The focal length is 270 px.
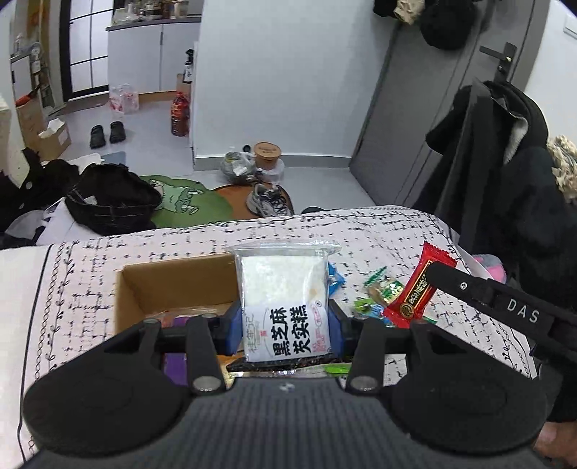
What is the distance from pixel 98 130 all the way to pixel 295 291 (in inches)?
72.66

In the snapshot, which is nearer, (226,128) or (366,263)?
(366,263)

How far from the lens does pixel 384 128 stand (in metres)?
1.260

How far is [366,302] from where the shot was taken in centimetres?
35.6

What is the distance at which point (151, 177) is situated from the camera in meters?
1.215

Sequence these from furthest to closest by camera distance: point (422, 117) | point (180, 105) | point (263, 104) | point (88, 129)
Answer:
point (88, 129)
point (180, 105)
point (263, 104)
point (422, 117)

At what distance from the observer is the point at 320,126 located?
53.73 inches

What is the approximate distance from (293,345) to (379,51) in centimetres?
148.3

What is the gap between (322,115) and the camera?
132.1 centimetres

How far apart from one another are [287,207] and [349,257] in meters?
0.705

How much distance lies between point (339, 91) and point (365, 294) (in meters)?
1.218

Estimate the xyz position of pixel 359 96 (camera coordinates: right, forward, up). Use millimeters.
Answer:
(401, 1268, 786)

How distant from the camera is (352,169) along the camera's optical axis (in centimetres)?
159.3

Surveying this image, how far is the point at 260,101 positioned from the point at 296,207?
56.3 centimetres

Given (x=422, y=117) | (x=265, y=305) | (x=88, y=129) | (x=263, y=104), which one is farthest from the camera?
(x=88, y=129)

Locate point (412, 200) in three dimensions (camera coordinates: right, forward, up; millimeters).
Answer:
(594, 1151, 191)

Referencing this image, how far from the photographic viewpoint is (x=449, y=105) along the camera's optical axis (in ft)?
2.779

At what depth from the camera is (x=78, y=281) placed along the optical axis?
0.312 meters

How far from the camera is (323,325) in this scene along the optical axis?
12.7cm

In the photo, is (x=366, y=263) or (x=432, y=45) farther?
(x=432, y=45)

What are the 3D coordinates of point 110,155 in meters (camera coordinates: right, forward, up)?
(-1.052, 1.291, 0.509)

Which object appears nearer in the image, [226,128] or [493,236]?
[493,236]

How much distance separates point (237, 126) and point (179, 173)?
0.383 metres
